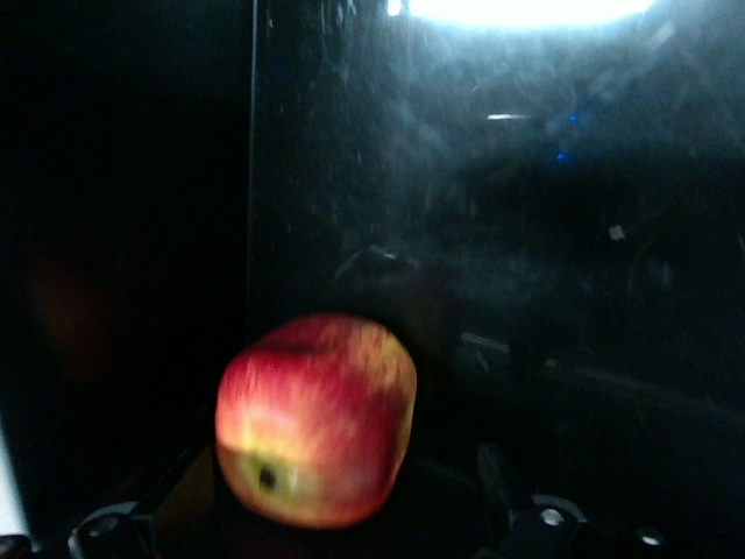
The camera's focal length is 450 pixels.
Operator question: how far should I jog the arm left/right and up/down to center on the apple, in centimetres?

Left 0.8 cm; up 2.6 cm

